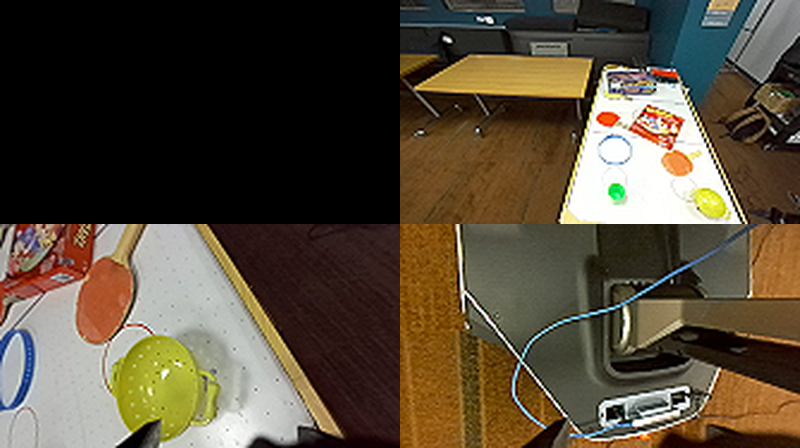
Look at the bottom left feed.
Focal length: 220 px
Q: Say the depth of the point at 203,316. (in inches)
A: About 11.3 inches.
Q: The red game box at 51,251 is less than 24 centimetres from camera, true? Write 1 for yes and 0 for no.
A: 0
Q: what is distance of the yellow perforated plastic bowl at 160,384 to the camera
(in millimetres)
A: Roughly 293 millimetres.
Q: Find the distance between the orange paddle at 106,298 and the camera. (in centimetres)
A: Maybe 38.2 centimetres.
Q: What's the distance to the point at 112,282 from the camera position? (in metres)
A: The camera is 0.378 metres from the point at 112,282.
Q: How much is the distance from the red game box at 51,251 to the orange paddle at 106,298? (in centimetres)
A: About 17.9 centimetres, straight-line.
